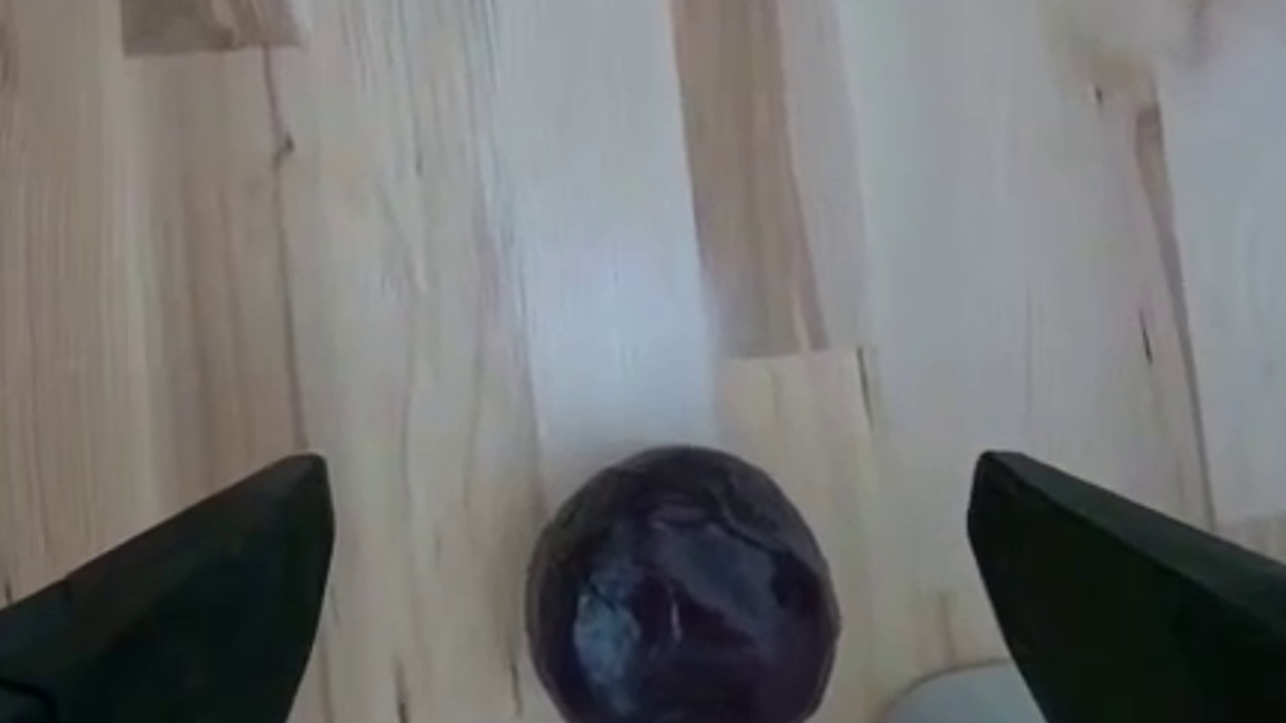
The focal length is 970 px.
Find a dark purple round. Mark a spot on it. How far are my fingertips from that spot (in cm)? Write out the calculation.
Where the fingertips would meet: pixel (662, 500), depth ≈ 10.9 cm
Dark purple round: pixel (683, 614), depth ≈ 17.7 cm
Ahead = object depth - fingertip depth = 17.7 - 10.9 = 6.8 cm
Right of the fingertips ≈ 1.1 cm
Down from the fingertips ≈ 3.3 cm
Distance = √(ahead² + right² + down²) = √(6.8² + 1.1² + 3.3²) = 7.6 cm
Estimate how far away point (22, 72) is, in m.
0.222
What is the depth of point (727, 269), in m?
0.240
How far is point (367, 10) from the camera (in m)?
0.233
